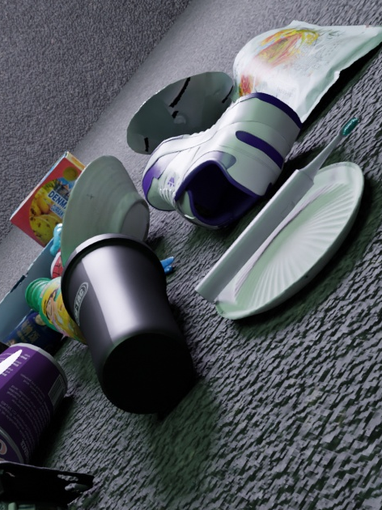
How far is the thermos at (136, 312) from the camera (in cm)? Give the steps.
Edges: (97, 235), (157, 414)
Real size parallel to the image plane: about 16.8 cm
Size in pixels = sqrt((157 - 97)^2 + (414 - 235)^2) = 189 px
Focal length: about 740 px
Depth = focal length * real size / size in pixels = 740 * 16.8 / 189 = 65.8 cm
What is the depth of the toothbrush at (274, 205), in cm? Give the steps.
Edges: (354, 117), (203, 297)
Real size parallel to the image plane: about 18.9 cm
Size in pixels = sqrt((354 - 203)^2 + (297 - 117)^2) = 235 px
Depth = focal length * real size / size in pixels = 740 * 18.9 / 235 = 59.5 cm
